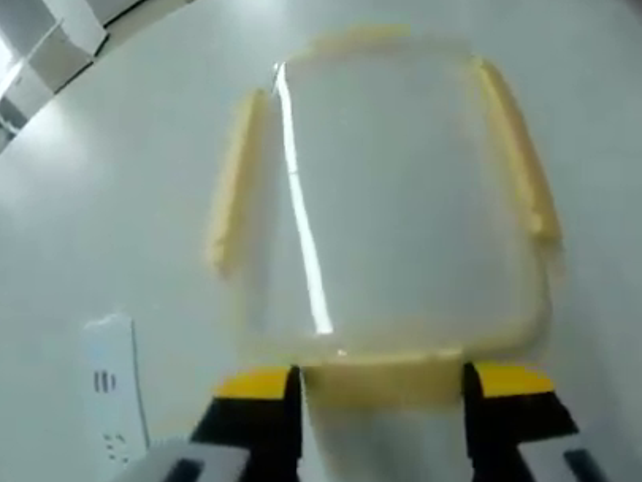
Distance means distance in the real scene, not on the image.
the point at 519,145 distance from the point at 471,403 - 0.120 metres.
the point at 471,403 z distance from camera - 0.088 metres.
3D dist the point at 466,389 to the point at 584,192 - 0.118 metres.
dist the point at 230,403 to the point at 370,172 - 0.128 metres.
